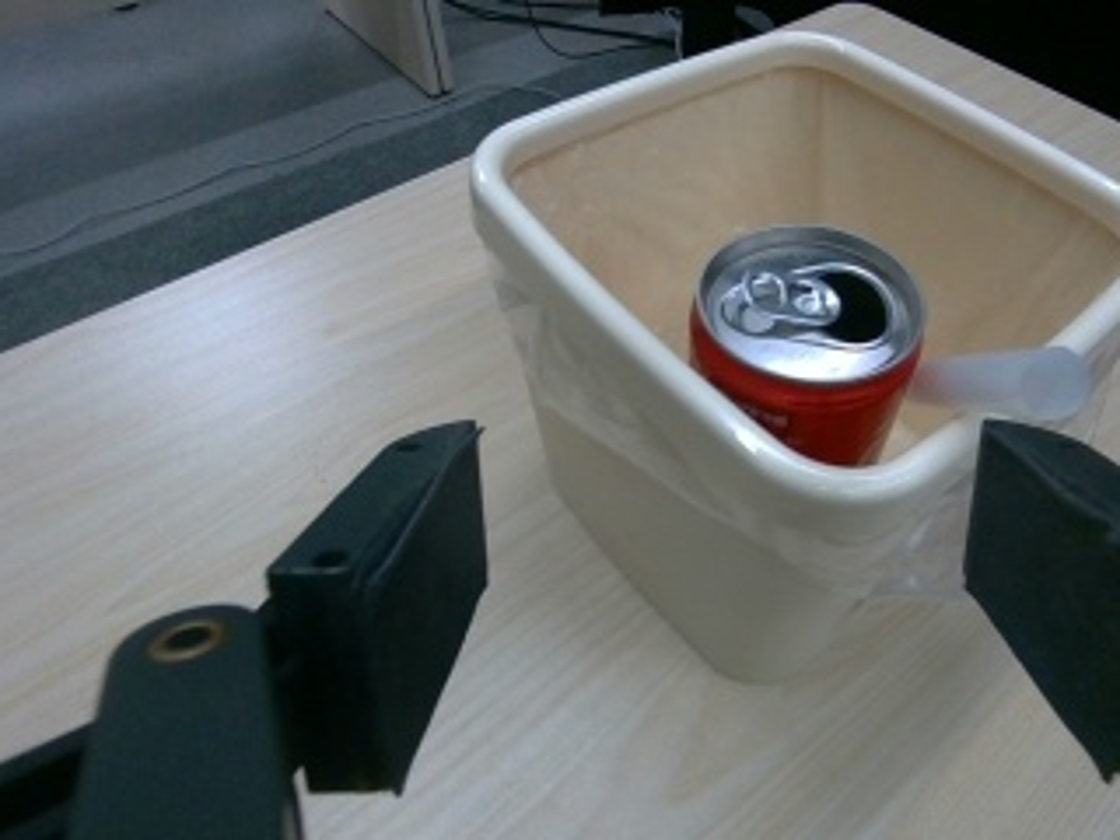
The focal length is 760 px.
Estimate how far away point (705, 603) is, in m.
0.247
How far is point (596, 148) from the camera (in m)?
0.243
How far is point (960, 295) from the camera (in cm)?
28.0
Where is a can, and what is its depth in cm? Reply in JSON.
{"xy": [806, 344], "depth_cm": 17.2}
